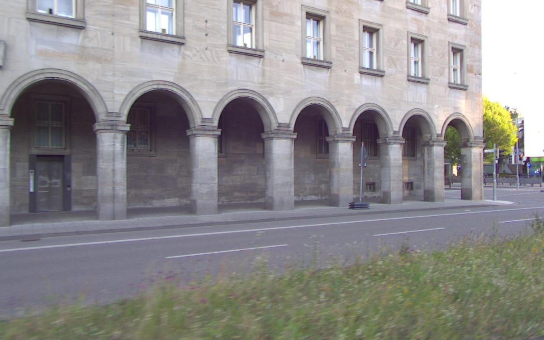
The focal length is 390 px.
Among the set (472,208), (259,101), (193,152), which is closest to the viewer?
(193,152)

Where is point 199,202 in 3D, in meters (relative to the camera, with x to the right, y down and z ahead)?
(-2.87, 1.22, 15.38)

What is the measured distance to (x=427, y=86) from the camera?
2326 centimetres

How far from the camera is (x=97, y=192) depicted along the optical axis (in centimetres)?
1327

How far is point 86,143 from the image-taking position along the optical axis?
53.0 feet

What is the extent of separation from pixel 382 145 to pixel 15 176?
17489 millimetres

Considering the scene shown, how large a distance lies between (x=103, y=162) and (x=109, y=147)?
22.6 inches

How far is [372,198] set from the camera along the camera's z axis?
2202 centimetres

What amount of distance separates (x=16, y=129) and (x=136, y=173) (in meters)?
5.02

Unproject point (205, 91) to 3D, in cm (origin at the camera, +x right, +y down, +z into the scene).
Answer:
(-266, -300, 1551)

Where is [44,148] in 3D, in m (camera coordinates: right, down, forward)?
(-9.22, -0.84, 15.23)

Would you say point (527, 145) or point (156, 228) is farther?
point (527, 145)

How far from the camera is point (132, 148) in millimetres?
17277

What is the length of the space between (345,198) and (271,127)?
536cm

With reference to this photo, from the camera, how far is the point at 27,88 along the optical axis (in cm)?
1492

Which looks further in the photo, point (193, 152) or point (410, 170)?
point (410, 170)

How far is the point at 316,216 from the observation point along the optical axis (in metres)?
15.0

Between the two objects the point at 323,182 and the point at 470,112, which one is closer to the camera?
the point at 323,182

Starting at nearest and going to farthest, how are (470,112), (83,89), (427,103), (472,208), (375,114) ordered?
(83,89) < (472,208) < (375,114) < (427,103) < (470,112)

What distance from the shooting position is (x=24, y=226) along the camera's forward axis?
10936 mm

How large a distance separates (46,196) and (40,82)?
14.8 ft

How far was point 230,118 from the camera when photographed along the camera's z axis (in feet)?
65.8

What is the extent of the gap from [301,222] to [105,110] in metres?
7.70
